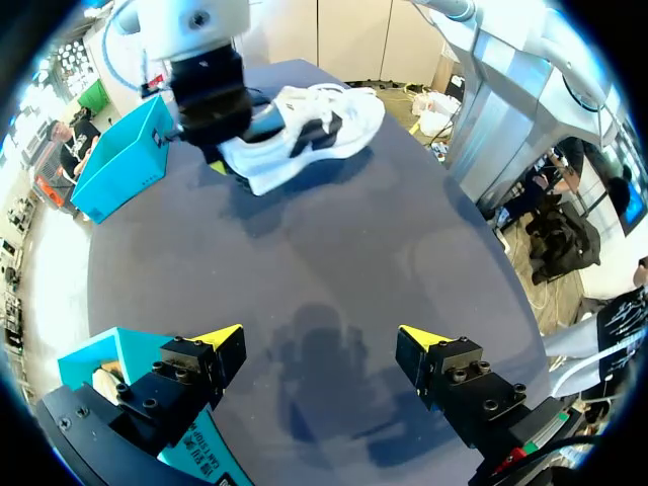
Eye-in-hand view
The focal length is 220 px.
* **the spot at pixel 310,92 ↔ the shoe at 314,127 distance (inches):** 2.4
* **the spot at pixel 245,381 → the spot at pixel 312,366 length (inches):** 4.1
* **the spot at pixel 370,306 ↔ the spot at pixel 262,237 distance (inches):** 8.1
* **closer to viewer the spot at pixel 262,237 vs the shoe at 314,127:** shoe at 314,127
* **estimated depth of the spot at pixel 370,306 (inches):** 12.0
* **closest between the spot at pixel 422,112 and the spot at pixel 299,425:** spot at pixel 299,425
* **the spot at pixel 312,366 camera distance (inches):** 10.6
